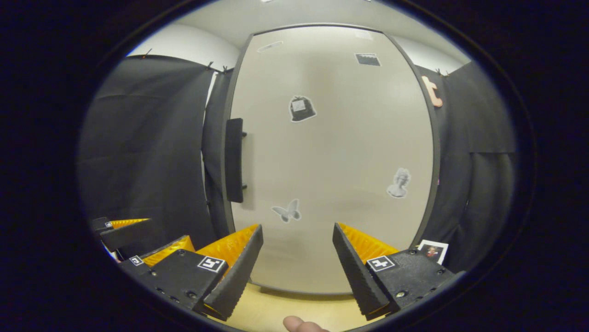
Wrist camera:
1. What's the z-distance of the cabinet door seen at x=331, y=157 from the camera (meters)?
0.215 meters
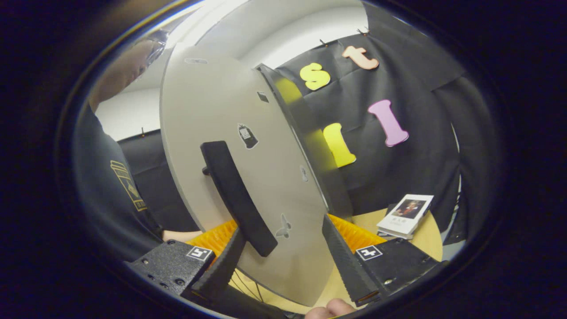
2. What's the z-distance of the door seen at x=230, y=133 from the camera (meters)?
0.193 meters
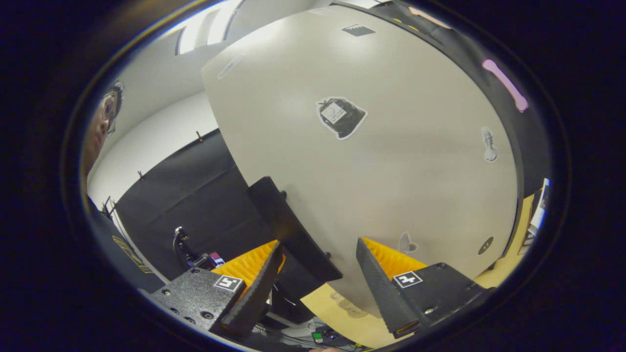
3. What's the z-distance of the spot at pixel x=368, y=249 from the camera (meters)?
0.109 meters
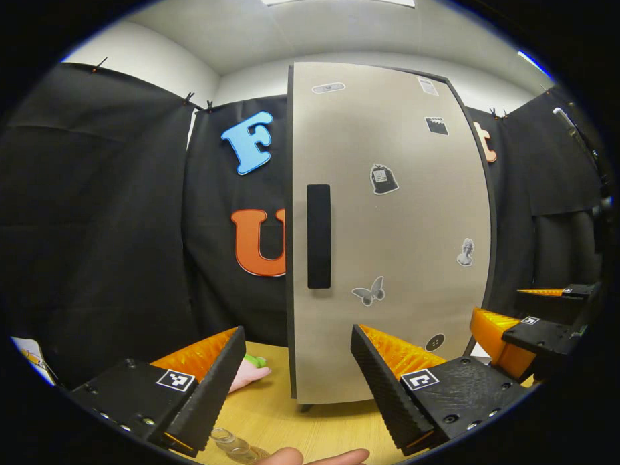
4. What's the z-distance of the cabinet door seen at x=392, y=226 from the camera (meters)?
0.303 meters
